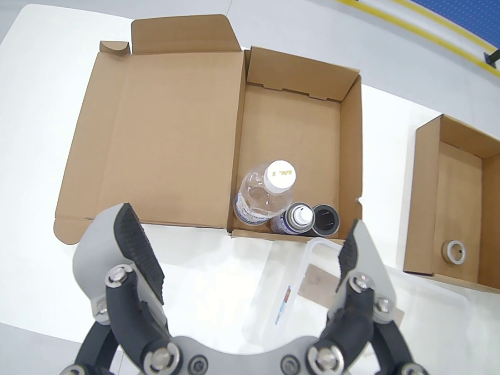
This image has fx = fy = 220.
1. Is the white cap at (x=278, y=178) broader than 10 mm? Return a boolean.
True
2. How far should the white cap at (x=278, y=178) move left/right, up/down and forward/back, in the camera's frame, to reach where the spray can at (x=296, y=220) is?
34 mm to the right; 43 mm down; 82 mm forward
